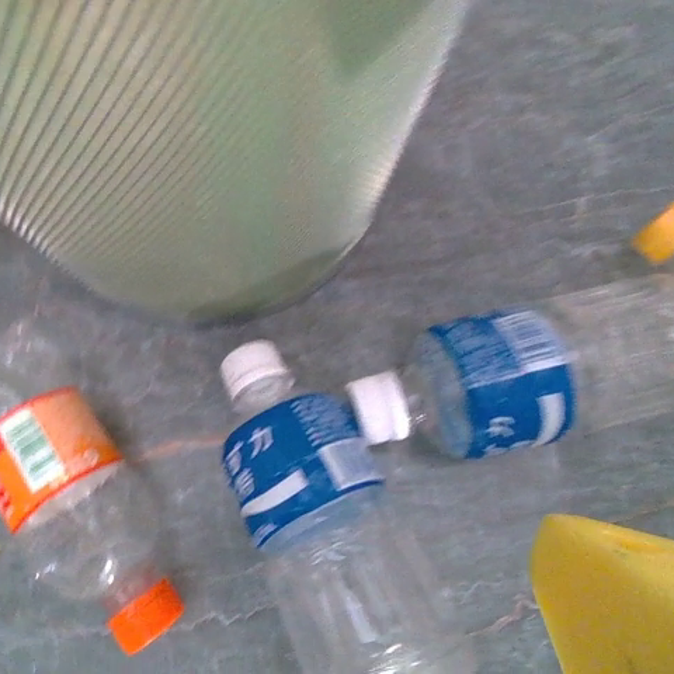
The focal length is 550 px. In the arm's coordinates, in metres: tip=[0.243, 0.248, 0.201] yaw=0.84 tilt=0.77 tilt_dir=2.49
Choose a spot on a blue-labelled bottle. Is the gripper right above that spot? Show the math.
Blue-labelled bottle: at (355, 596)
Going straight down, the gripper lands at: (283, 522)
Gap right in the picture: about 0.026 m
Gap up in the picture: about -0.026 m
Picture right, in the arm's axes = (cos(yaw), sin(yaw)) = (cos(0.84), sin(0.84)) = (0.667, 0.745)
Picture up, in the arm's axes = (-sin(yaw), cos(yaw)) = (-0.745, 0.667)
Move = gap right * picture right + gap up * picture up = 0.026 * (0.667, 0.745) + (-0.026) * (-0.745, 0.667) = (0.037, 0.002) m
Target = tip + move = (0.243, 0.248) + (0.037, 0.002) = (0.280, 0.250) m
Length of the move = sqrt(0.037^2 + 0.002^2) = 0.037 m
Lined up (within 0.02 m)? 0.037 >= 0.02, so no
